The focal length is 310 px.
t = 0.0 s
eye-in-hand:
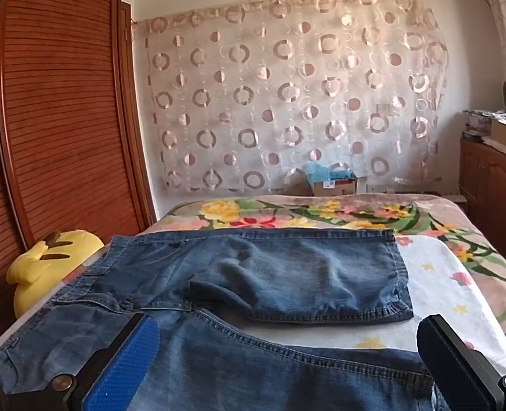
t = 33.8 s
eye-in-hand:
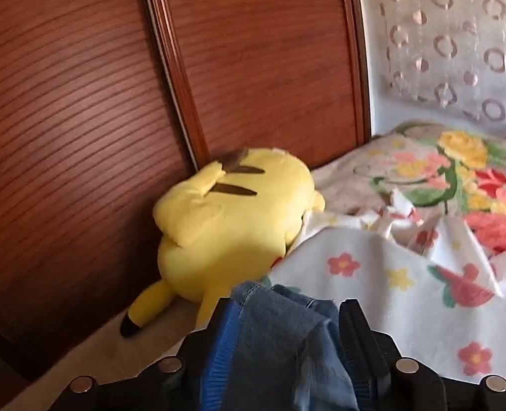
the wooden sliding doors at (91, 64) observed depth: 0.5m
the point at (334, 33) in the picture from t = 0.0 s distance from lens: 1.9m
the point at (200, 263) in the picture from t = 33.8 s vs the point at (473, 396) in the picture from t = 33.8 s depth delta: 0.5m
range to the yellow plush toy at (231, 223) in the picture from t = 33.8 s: 0.6m
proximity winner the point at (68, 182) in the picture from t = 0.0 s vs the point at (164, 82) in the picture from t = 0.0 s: the point at (68, 182) in the picture from t = 0.0 s
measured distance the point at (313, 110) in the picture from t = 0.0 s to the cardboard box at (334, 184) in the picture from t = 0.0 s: 0.6m
